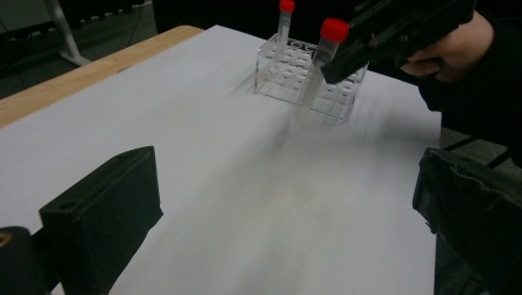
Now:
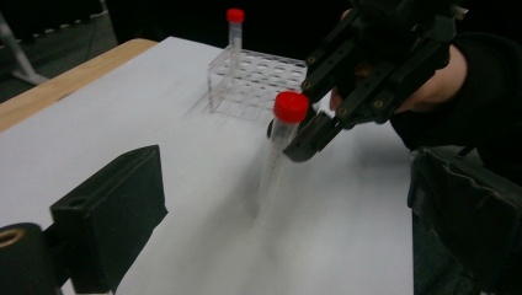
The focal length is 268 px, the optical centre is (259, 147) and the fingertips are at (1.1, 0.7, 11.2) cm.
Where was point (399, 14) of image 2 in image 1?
out of view
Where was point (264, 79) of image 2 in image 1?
[308, 65]
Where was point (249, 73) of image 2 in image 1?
[294, 58]
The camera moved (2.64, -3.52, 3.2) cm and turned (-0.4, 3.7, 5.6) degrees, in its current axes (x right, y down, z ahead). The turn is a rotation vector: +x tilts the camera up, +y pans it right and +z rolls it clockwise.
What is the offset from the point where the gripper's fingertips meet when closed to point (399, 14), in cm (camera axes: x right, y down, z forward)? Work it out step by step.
Same point in image 1: out of view, so can't triangulate
Depth ≈ 14.8 cm
Right of the camera ≈ 7.8 cm
Down from the camera ≈ -7.5 cm
From the fingertips = (right, down, depth) − fingertips = (7.8, -7.5, 14.8) − (1.1, 0.7, 11.2) = (6.7, -8.2, 3.6) cm
Between the fingers? no
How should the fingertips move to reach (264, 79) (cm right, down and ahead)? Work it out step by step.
Same point in image 1: (308, 65)
Lens distortion: small
With the camera's turn undone = (308, 65) rotated by (0.4, -3.7, -5.6) degrees = (282, 60)
Parallax in y = 60 − 79 = -19 px
Pixels from centre = 60 − 147 = -87 px
Depth = (focal length × move down − pixels from centre × move ahead) ÷ parallax = (268 × (-3.52) − (-87) × 3.2) ÷ (-19) = (-943.36 − (-278.4)) ÷ (-19) = -664.96 ÷ (-19) = 35.0 cm
Right of the camera ≈ 0.5 cm
Down from the camera ≈ -9.0 cm
From the fingertips = (right, down, depth) − fingertips = (0.5, -9.0, 35.0) − (1.1, 0.7, 11.2) = (-0.6, -9.7, 23.8) cm
Between the fingers? no
